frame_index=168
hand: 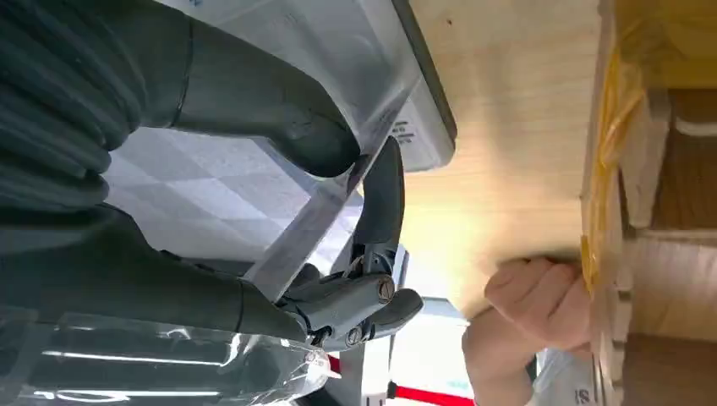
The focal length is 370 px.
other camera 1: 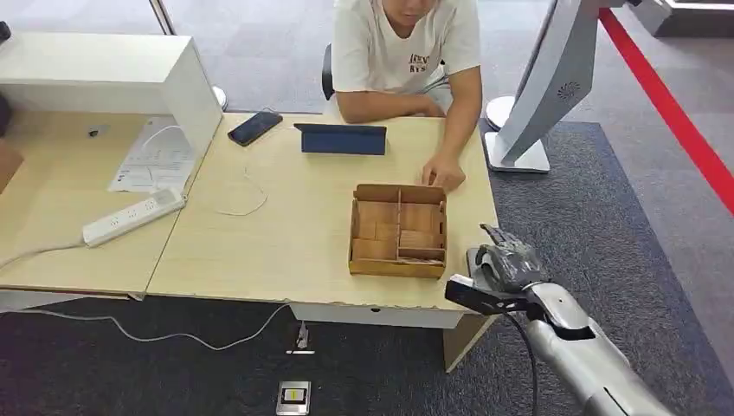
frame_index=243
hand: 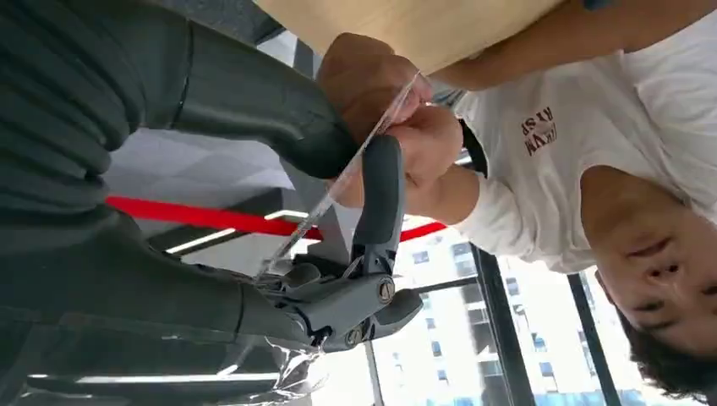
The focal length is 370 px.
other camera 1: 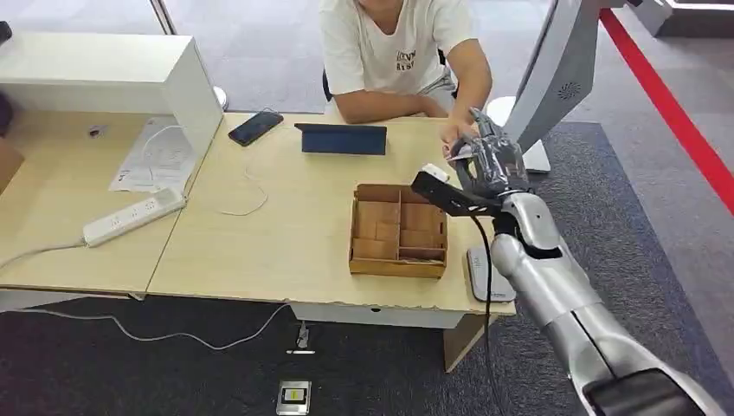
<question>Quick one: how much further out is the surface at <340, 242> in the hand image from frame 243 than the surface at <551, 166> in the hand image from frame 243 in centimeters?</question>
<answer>about 46.9 cm</answer>
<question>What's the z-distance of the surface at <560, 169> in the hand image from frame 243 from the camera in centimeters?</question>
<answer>about 60.8 cm</answer>
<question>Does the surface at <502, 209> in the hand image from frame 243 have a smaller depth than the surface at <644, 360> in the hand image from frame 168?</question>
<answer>no</answer>
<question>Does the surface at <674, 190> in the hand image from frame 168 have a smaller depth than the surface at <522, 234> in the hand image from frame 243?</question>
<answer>yes</answer>
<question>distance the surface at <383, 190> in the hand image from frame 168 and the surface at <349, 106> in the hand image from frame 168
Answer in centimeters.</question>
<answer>about 4.1 cm</answer>
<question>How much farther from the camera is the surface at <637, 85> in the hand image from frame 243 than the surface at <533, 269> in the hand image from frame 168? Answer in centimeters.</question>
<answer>17.7 cm</answer>
